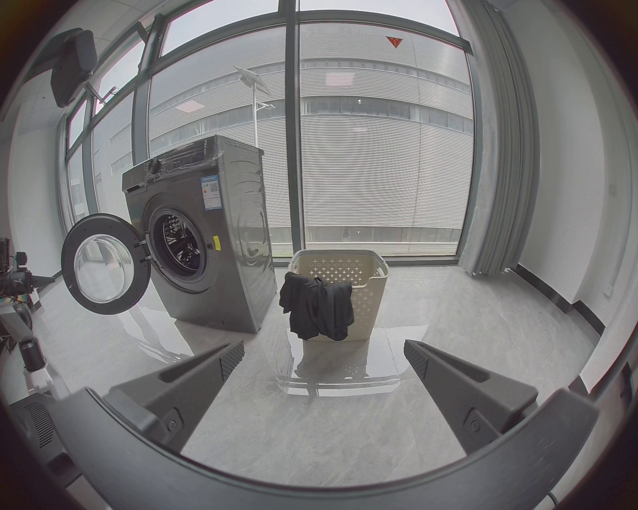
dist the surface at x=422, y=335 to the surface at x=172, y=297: 128.7 centimeters
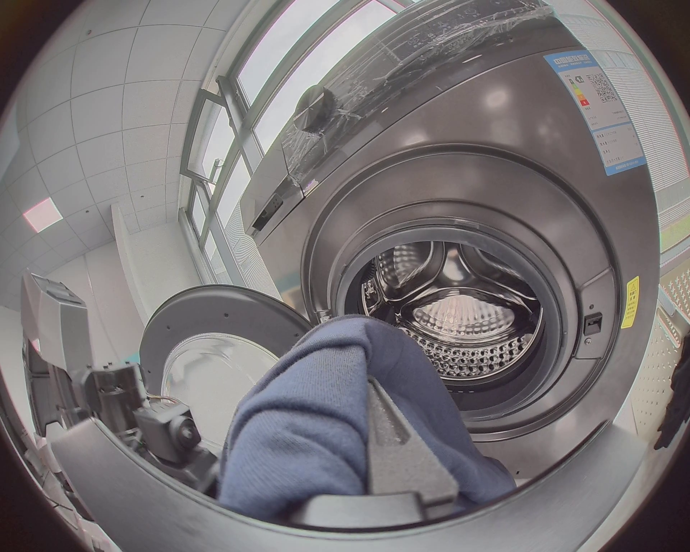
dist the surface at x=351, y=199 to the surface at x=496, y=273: 39.8 centimeters
